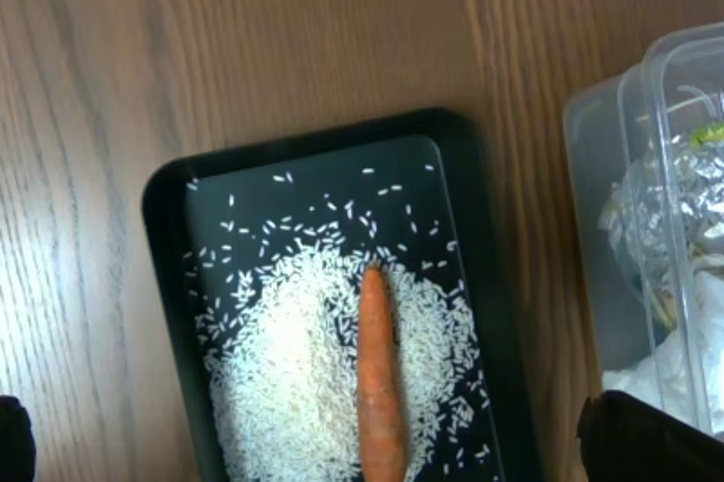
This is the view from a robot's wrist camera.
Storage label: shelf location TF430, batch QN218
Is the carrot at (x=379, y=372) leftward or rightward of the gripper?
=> right
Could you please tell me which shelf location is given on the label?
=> The shelf location is TF430.
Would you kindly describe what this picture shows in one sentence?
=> A carrot lies on a pile of white rice in a black tray on a wooden table, with a clear plastic container holding crumpled foil and other bits to the right.
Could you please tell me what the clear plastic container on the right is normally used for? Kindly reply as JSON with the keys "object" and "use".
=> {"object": "clear plastic container", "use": "holding or storing items"}
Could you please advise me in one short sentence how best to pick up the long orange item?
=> Please grip it gently around its middle and lift it straight up, so the grains around it aren't scattered.
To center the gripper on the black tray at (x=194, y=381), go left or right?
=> left
